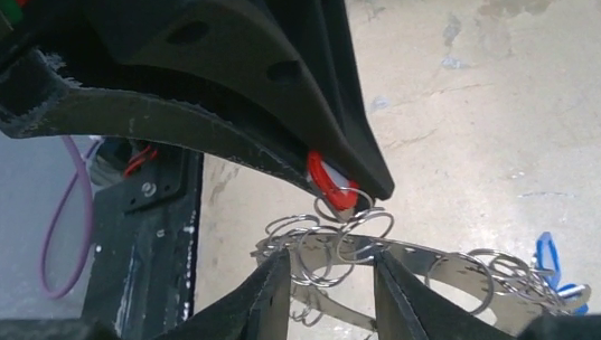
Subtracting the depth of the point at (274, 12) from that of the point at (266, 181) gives 28.1 cm.
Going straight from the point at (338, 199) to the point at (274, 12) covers 5.8 cm.
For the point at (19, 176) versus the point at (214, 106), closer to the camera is the point at (214, 106).
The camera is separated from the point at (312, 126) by 13.5 cm.
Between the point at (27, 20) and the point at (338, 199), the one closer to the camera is the point at (27, 20).
